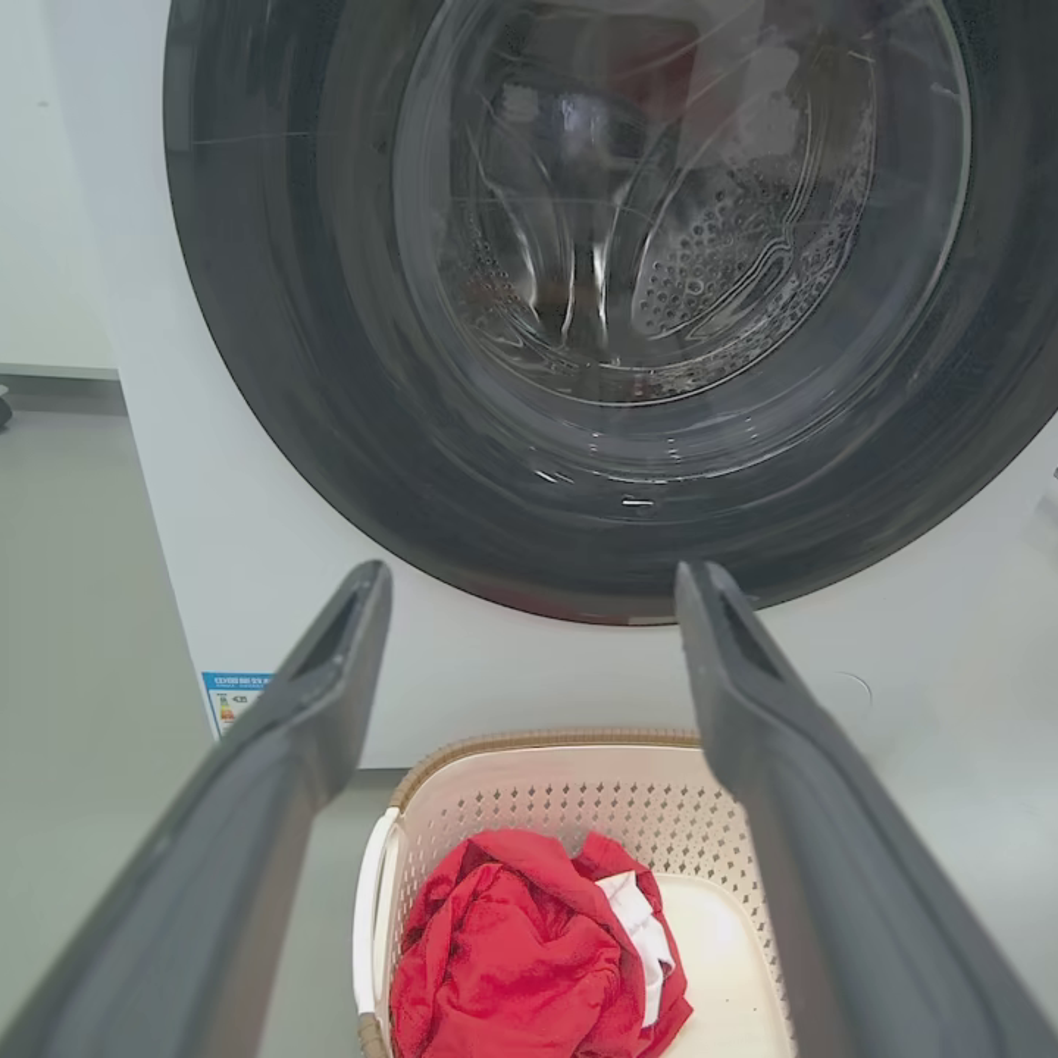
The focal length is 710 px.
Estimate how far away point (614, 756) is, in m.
0.497
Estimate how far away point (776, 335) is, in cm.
42.6
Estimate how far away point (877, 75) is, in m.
0.333
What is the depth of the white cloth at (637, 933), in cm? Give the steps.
Actual size ≈ 7.9 cm
Edges: (619, 875), (659, 999)
Size in pixels = √((659 - 619)² + (999 - 875)²) = 130 px
Depth = focal length × actual size / size in pixels = 710 × 7.9 / 130 = 43.1 cm
